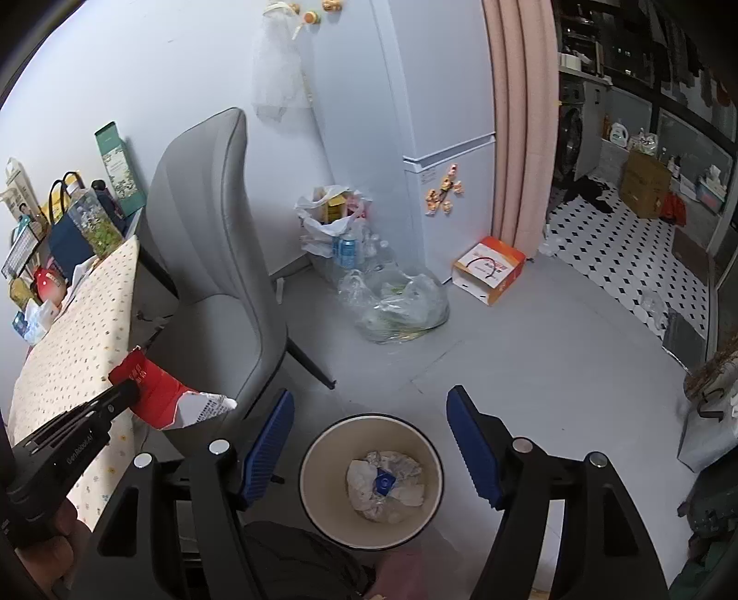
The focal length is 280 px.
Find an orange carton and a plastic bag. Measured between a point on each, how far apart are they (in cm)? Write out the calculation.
Orange carton: pixel (485, 272), depth ≈ 102.7 cm
Plastic bag: pixel (393, 305), depth ≈ 91.3 cm
Difference across the image ≈ 39.8 cm
Depth difference = 102.7 − 91.3 = 11.4 cm
Distance = √(difference across the image² + depth difference²) = √(39.8² + 11.4²) = 41.4 cm
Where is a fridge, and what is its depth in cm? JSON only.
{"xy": [398, 75], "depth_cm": 51.1}
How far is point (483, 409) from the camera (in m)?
0.818
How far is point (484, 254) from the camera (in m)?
1.084
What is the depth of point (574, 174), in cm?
134.1
